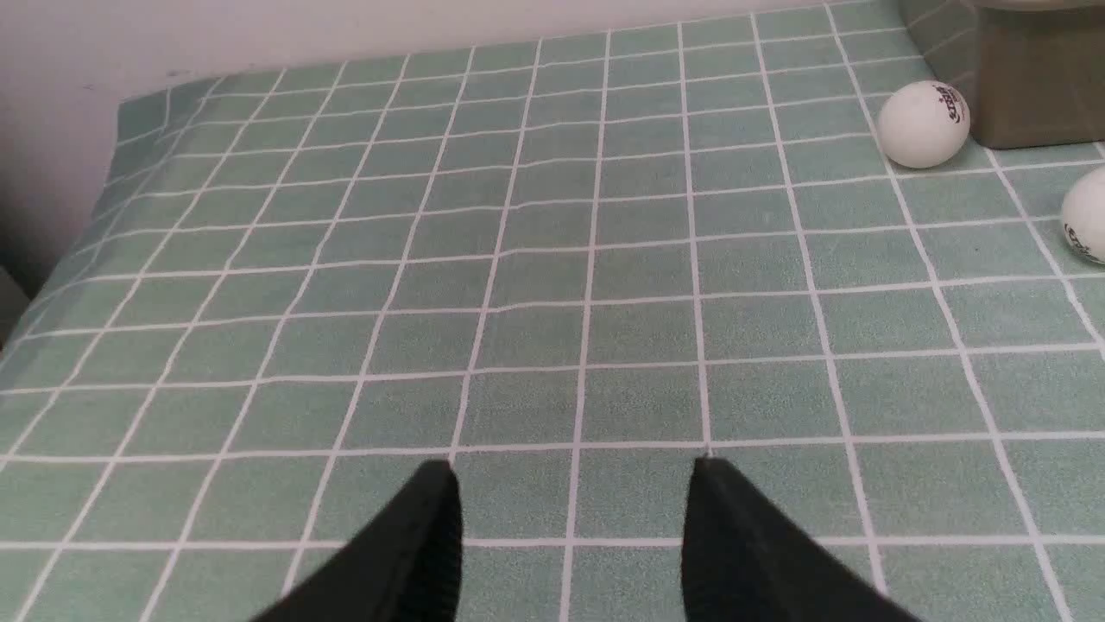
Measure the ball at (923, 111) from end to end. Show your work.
Actual size ≈ 3.9 cm
Endpoints: (923, 81), (923, 168)
Apparent size = 168 - 81 = 87 px
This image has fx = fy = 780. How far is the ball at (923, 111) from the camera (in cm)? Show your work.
Distance = focal length × actual size / apparent size = 780 × 3.9 / 87 = 35.0 cm
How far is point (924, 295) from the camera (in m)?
0.32
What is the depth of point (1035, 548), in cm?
23.5
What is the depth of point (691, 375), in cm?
30.3
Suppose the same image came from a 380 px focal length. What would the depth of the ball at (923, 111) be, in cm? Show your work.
Distance = focal length × actual size / apparent size = 380 × 3.9 / 87 = 17.0 cm
